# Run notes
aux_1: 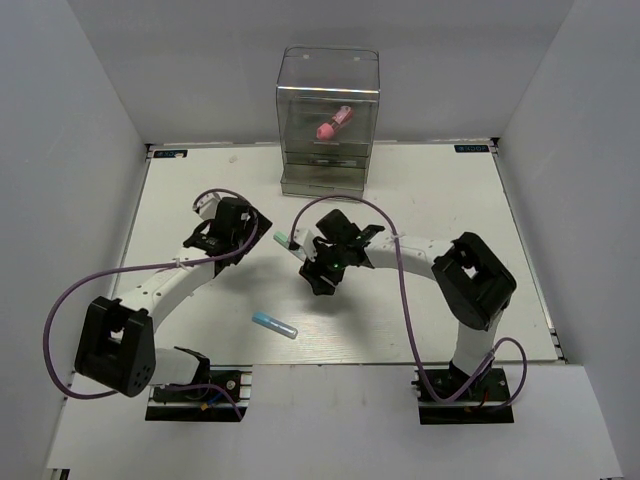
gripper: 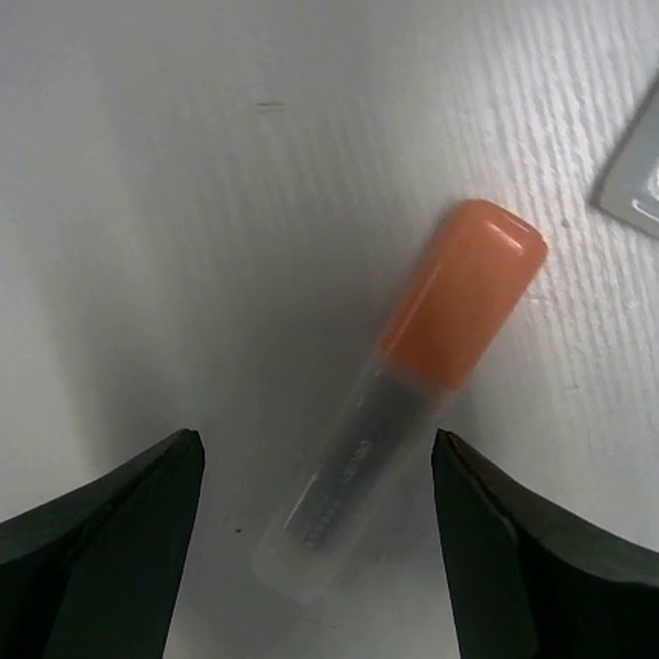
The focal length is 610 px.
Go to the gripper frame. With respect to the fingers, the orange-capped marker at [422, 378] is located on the right.
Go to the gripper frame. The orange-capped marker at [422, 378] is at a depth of 14.5 centimeters.
